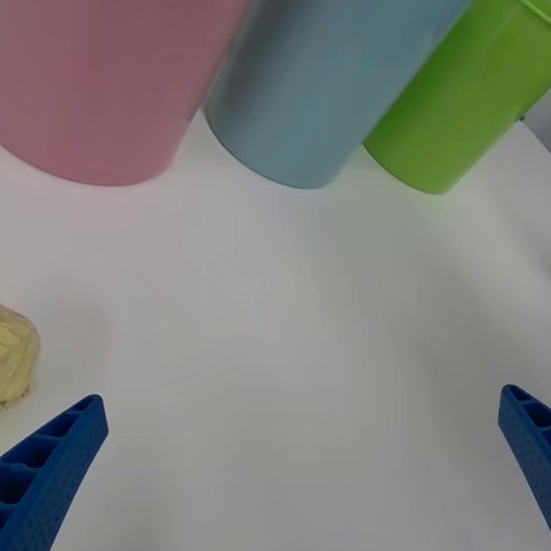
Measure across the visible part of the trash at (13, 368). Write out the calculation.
Physical span ~ 4.0 cm
Edges: (13, 311), (13, 403)
Span in pixels = 403 - 311 = 92 px
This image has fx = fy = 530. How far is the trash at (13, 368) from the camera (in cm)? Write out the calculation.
Distance = focal length * physical span / span in pixels = 530 * 4.0 / 92 = 23.0 cm
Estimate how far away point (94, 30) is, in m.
0.295
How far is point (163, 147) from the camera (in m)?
0.390
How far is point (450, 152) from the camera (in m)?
0.591
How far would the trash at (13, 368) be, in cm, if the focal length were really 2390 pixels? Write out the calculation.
Distance = focal length * physical span / span in pixels = 2390 * 4.0 / 92 = 103.9 cm
